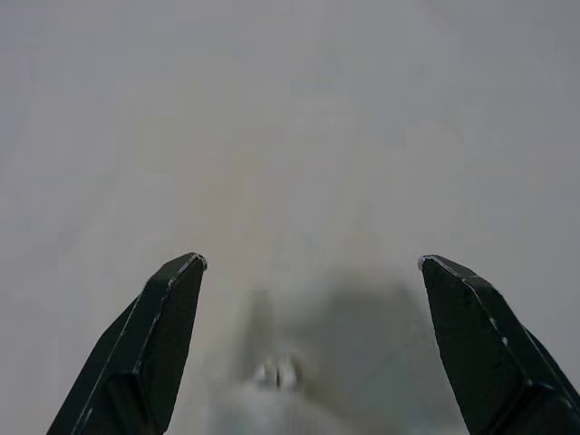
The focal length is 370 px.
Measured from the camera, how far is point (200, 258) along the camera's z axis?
0.11 metres

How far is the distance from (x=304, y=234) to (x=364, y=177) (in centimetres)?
4.1

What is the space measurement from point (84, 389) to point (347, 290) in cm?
10.9

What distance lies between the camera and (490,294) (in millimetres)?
80

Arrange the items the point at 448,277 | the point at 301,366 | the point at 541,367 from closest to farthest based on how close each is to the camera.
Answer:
the point at 541,367 < the point at 448,277 < the point at 301,366

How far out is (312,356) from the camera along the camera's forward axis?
14.3cm

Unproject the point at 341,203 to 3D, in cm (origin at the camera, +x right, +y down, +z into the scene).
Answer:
(2.3, -0.6, 17.6)

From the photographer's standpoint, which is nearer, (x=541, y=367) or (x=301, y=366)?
(x=541, y=367)

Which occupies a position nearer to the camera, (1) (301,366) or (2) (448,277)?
(2) (448,277)

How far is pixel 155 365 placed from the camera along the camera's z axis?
0.07 m

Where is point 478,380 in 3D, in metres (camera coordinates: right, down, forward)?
(0.039, 0.034, 0.076)

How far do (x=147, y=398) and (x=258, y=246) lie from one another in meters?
0.11

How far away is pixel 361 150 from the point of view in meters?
0.19

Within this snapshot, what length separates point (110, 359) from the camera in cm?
6.6

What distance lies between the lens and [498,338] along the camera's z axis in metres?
0.07

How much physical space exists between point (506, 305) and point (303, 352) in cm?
8.7

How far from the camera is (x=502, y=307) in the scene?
0.08m

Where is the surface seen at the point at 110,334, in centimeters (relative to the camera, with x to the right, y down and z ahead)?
(-3.5, 2.3, 7.1)

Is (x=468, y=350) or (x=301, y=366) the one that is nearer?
(x=468, y=350)

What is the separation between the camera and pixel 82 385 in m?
0.06

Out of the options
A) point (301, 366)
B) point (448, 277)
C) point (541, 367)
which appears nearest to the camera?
point (541, 367)

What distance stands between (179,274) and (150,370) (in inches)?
0.97
